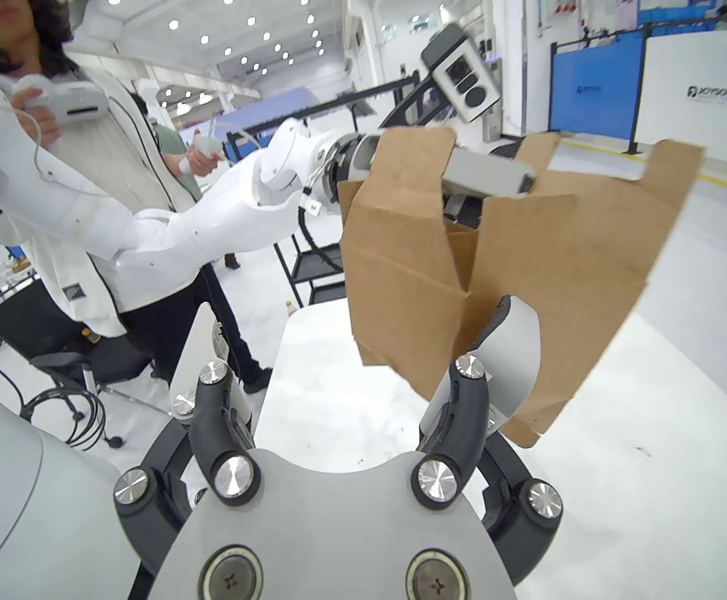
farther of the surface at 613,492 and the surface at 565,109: the surface at 565,109
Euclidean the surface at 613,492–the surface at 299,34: 6.315 meters
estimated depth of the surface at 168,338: 0.685 meters
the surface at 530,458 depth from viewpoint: 0.281 meters
